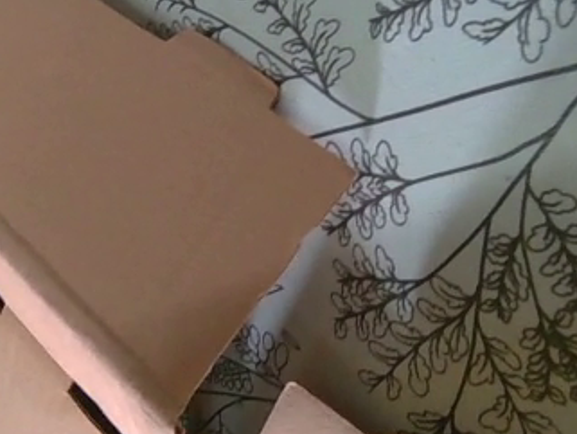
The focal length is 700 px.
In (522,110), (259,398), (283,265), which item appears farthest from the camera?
(259,398)

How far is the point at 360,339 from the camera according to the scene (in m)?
0.10

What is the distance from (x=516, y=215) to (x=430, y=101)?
0.050ft

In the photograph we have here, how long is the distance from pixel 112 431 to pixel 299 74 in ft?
0.28

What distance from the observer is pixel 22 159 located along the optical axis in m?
0.11

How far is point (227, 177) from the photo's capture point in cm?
9.7

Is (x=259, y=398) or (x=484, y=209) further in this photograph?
(x=259, y=398)

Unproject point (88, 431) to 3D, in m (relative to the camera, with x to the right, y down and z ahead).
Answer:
(-0.041, 0.044, 0.140)

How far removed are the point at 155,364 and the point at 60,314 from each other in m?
0.02

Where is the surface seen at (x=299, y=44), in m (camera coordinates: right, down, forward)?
(0.001, -0.022, 0.091)

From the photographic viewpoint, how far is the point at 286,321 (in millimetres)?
106

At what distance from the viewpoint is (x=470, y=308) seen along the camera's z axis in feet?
0.28

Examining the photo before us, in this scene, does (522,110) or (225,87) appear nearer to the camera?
(522,110)

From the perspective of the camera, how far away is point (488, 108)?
7.7 centimetres

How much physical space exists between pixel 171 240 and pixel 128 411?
0.089 feet

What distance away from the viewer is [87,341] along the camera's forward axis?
9.9 cm

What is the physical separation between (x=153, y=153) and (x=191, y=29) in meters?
0.02

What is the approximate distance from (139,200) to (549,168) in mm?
54

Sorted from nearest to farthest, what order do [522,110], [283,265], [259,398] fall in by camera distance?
[522,110], [283,265], [259,398]

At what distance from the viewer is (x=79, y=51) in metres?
0.11

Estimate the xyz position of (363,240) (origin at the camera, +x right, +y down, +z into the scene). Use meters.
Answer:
(0.009, 0.003, 0.092)

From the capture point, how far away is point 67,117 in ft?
0.35

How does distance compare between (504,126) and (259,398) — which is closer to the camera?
(504,126)
